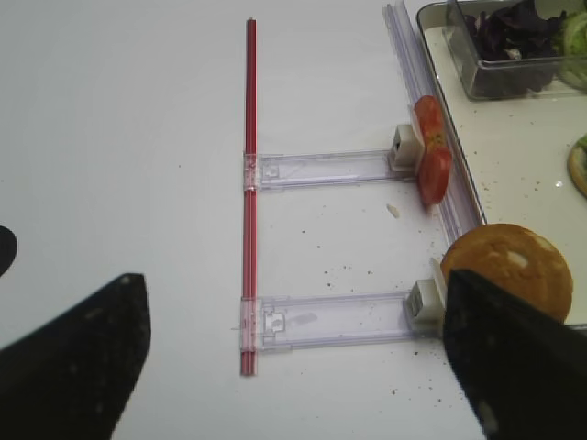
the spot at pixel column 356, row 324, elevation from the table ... 0.0 centimetres
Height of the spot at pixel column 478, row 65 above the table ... 3.7 centimetres
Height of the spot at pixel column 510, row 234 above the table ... 6.3 centimetres
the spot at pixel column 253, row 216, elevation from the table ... 0.0 centimetres
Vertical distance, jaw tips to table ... 21.2 centimetres
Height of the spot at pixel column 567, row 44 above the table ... 2.2 centimetres
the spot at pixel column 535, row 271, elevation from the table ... 6.7 centimetres
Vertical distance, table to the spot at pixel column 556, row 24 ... 3.0 centimetres
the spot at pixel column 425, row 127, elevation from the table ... 5.1 centimetres
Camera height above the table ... 32.9 centimetres
